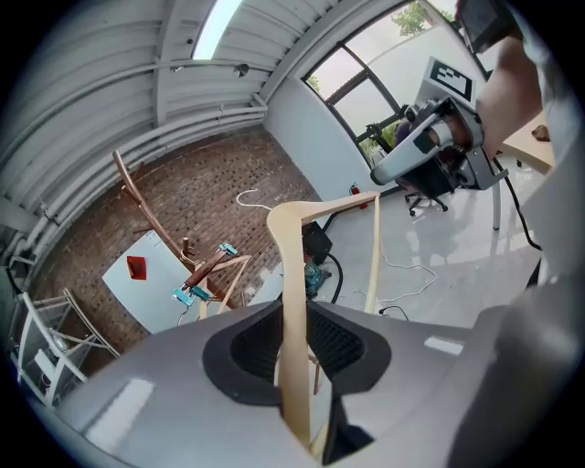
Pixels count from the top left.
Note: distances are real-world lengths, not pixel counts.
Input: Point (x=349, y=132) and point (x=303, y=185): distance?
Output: around 1.31m
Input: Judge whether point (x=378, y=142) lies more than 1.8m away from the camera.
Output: no
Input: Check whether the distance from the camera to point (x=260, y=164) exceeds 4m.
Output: no
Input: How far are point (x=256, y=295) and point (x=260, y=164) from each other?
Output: around 2.02m
